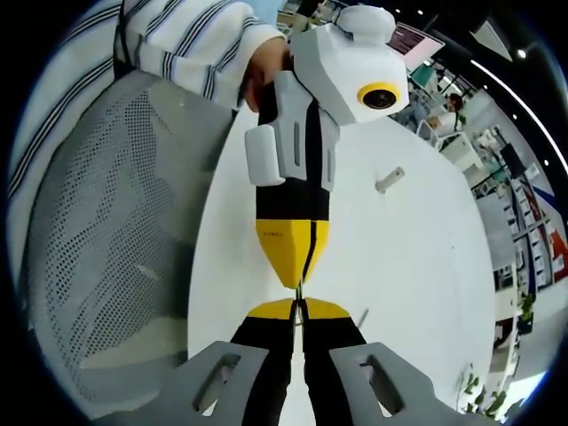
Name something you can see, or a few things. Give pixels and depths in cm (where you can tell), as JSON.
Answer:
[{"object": "mesh chair", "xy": [98, 248]}, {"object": "thin cotter pin", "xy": [300, 291]}, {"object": "metal pin", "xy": [364, 317], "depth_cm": 22.2}]

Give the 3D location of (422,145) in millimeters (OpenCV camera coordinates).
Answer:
(500, -272, 570)

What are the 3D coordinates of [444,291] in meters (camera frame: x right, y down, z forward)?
(0.344, 0.174, 0.299)

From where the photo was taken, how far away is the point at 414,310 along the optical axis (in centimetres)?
25.3

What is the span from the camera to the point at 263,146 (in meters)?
0.096

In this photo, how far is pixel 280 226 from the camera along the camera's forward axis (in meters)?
0.107

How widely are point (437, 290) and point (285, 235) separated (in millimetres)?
392

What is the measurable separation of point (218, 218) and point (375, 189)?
28.5cm

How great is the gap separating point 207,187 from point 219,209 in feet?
0.168

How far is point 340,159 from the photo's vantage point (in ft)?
1.117

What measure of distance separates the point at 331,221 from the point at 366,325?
0.162 m

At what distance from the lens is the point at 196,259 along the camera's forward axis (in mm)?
188

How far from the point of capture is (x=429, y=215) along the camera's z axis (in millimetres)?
384

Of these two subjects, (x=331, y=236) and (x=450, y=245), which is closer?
(x=331, y=236)

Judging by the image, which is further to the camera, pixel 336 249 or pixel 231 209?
pixel 336 249

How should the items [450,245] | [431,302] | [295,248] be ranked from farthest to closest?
1. [450,245]
2. [431,302]
3. [295,248]

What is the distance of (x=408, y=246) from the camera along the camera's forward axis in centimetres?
30.9

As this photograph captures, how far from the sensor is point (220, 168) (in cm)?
24.8
